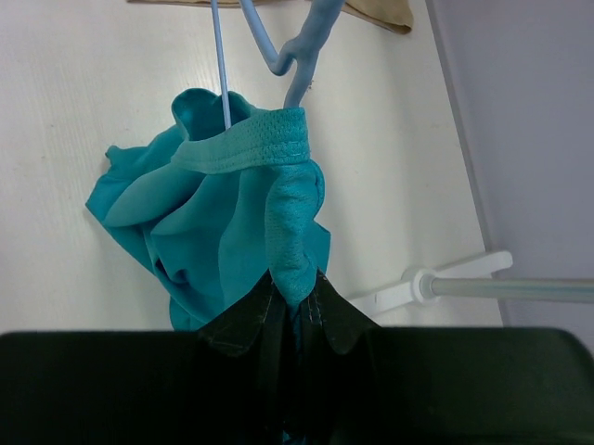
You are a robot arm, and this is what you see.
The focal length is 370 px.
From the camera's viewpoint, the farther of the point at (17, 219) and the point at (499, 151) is the point at (499, 151).
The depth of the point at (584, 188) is 19.4 inches.
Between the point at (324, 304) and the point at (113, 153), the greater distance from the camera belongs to the point at (113, 153).
